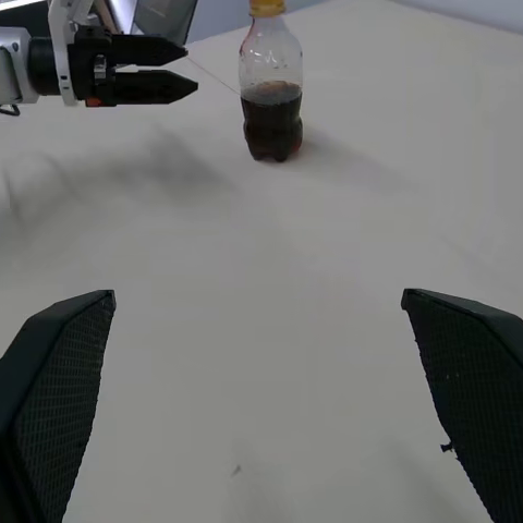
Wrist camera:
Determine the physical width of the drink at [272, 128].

5.3 cm

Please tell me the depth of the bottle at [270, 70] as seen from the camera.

37.3 cm

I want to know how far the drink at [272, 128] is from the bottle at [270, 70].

5.2 cm

